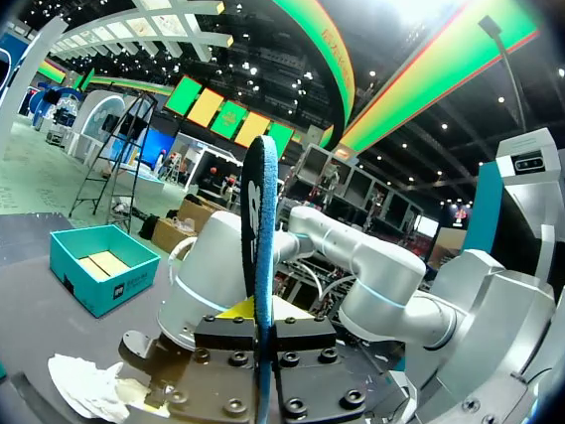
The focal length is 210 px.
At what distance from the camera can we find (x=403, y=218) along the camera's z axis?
92.64 inches

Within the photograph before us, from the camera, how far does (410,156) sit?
18.838ft

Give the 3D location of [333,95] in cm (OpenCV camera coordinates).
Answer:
(125.6, -284.6, 448.6)

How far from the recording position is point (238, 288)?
9.52 inches

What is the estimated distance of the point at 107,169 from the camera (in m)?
3.53

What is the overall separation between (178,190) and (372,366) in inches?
264.57

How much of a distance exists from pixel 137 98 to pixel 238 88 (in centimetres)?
560.2

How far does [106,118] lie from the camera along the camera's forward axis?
4041 millimetres

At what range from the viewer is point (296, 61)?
445.2 centimetres

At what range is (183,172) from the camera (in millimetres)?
6366

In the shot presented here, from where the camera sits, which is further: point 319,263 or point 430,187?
point 430,187

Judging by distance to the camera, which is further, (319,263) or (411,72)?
(411,72)

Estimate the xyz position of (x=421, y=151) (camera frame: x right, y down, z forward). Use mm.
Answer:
(4215, -1866, 5168)

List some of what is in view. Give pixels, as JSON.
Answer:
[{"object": "insole", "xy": [258, 212]}]

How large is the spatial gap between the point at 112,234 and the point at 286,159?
6.47 m

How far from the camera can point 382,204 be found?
93.12 inches

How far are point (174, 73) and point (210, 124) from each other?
2849mm

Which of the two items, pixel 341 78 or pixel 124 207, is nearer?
pixel 124 207
